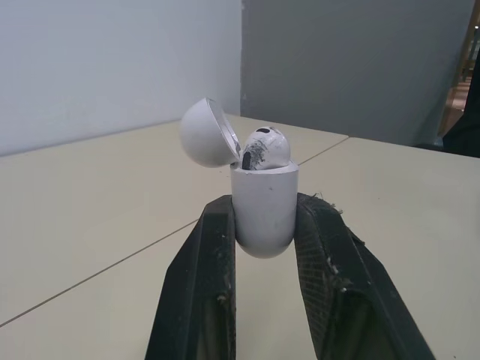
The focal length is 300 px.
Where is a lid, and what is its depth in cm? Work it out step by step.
Location: (211, 144)
Edge pixels: (191, 107), (222, 166)
Apparent size = √((222 - 191)² + (166 - 107)²) = 67 px
Actual size ≈ 1.9 cm
Distance from the camera = focal length · actual size / apparent size = 300 · 1.9 / 67 = 8.5 cm
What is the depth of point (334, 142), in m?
0.596
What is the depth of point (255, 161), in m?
0.080
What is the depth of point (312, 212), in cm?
7.7
